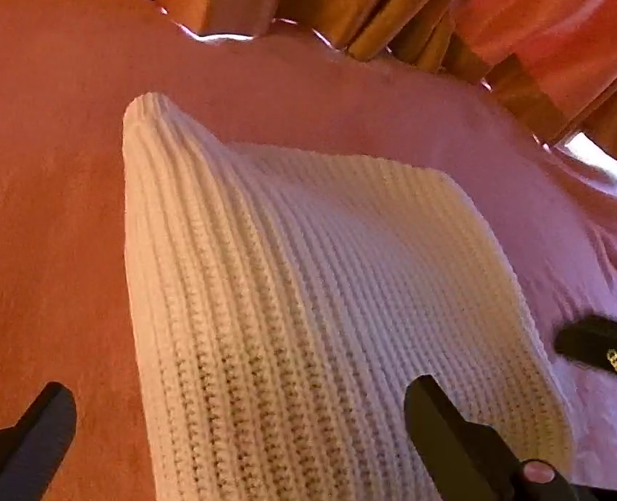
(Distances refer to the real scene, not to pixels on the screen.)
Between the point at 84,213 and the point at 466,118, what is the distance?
49.6 centimetres

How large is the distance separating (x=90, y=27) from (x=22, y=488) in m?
0.391

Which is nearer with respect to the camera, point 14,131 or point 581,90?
point 14,131

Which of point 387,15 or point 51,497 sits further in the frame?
point 387,15

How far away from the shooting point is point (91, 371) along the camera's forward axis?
179mm

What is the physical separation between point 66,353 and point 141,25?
1.074 ft

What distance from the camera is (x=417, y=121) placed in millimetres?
482

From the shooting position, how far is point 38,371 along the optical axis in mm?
165

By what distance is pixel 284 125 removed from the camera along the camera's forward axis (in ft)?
1.201

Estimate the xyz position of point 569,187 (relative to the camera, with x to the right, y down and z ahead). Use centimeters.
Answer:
(42.5, -9.9, 62.3)

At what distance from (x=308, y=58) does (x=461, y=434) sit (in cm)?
44.2

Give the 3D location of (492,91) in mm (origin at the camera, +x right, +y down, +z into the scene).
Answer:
(314, -260, 666)

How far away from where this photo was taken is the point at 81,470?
151mm

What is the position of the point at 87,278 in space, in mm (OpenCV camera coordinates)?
(-111, 14, 204)

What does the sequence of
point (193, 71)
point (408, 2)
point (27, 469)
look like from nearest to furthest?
1. point (27, 469)
2. point (193, 71)
3. point (408, 2)

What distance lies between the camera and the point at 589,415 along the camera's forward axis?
1.126ft

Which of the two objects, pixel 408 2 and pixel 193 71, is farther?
pixel 408 2

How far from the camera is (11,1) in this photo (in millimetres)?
301

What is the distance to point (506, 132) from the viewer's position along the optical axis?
60.6 cm

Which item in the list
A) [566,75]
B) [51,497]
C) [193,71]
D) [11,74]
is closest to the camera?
[51,497]

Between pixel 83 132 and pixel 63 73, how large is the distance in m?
0.073

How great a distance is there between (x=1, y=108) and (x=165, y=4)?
0.743 feet

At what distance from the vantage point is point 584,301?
45.5cm
